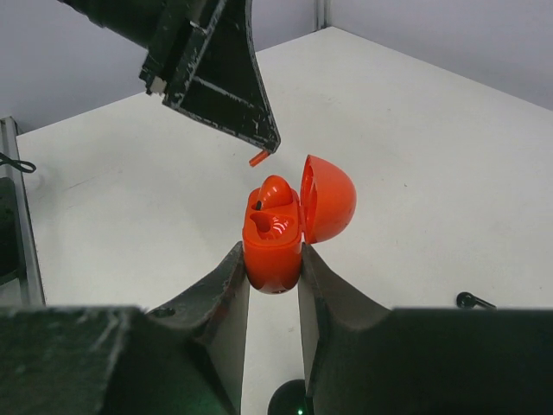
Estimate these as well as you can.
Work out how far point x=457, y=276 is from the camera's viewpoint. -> 32.5 cm
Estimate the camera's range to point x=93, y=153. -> 51.6 cm
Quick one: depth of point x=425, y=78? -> 59.5 cm
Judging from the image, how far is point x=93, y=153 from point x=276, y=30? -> 53.7 cm
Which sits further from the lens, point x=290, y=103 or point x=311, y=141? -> Point x=290, y=103
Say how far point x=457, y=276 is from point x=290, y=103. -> 37.9 cm
